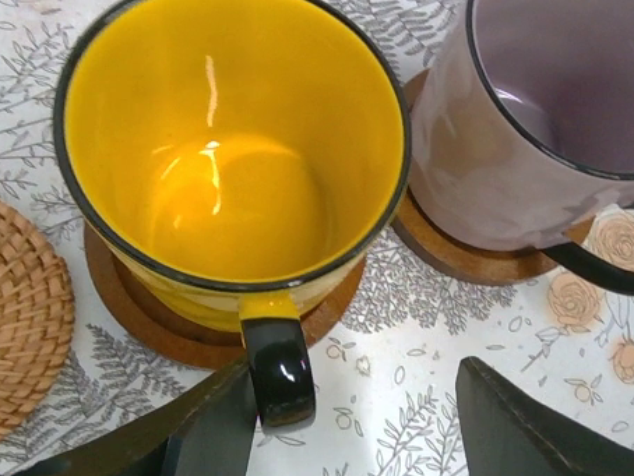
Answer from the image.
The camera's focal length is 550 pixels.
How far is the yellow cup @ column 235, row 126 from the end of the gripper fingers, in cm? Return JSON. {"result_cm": 10.5}
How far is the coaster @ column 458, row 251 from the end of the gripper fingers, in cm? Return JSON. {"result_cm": 10.3}
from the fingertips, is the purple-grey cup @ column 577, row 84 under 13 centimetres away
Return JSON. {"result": false}
